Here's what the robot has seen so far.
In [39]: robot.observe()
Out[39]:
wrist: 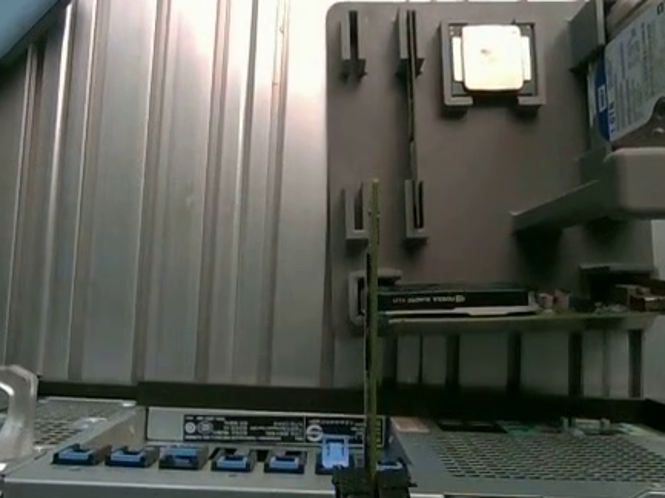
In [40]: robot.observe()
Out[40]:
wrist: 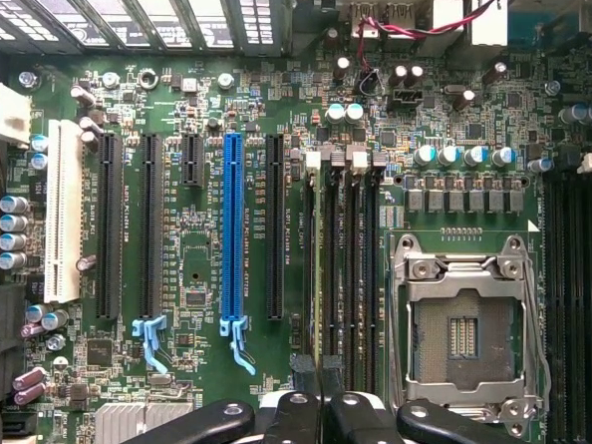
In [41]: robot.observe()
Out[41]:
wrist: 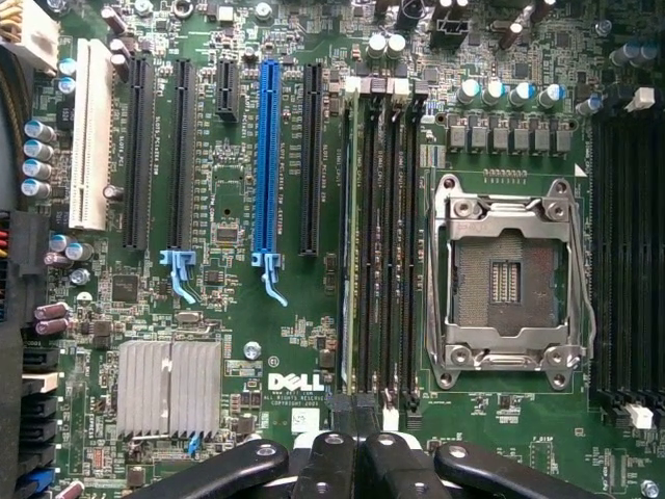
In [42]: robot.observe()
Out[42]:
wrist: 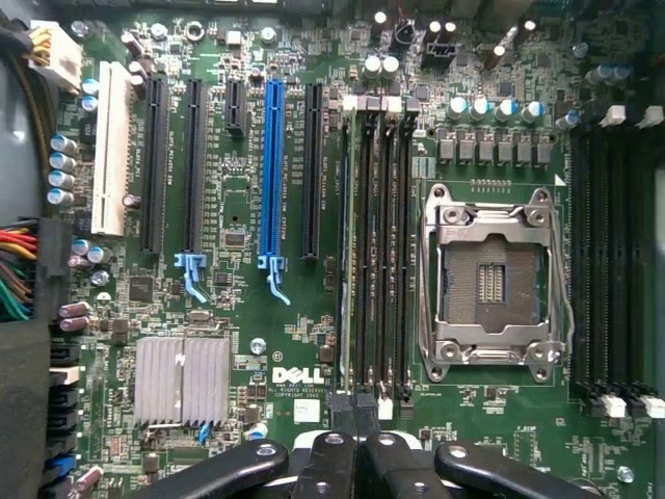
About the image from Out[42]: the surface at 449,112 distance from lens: 21.7 cm.
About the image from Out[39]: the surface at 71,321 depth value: 38.2 cm.
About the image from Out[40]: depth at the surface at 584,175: 19.2 cm.
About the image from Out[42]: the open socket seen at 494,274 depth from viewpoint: 21.5 cm.
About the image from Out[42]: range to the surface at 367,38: 22.1 cm.
